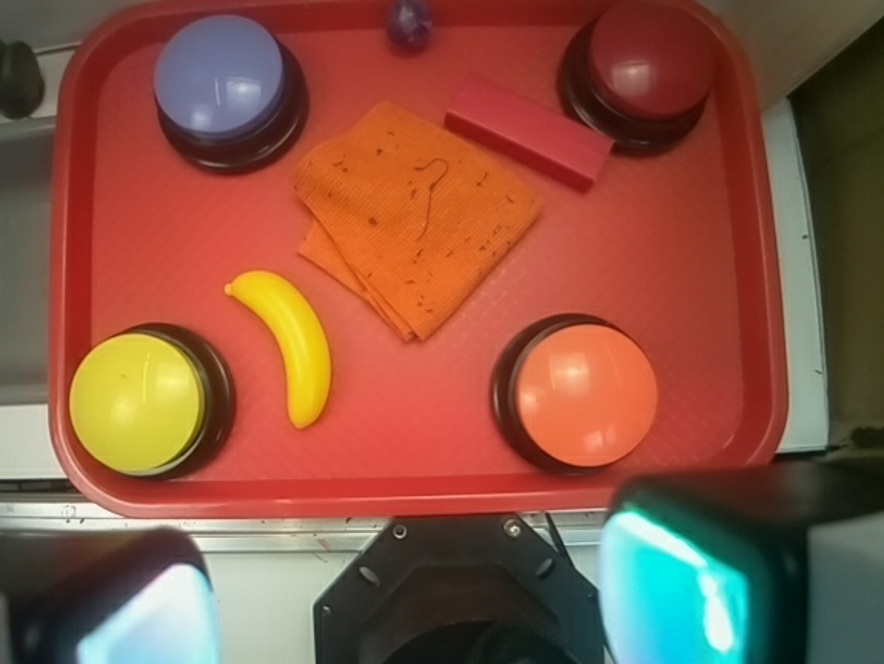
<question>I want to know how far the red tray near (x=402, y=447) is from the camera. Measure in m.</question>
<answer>0.281 m.</answer>
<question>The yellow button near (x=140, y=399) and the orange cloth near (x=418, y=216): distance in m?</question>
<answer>0.168 m.</answer>
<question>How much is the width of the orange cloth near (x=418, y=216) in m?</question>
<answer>0.109 m.</answer>
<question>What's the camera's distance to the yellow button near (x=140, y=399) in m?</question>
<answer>0.245 m.</answer>
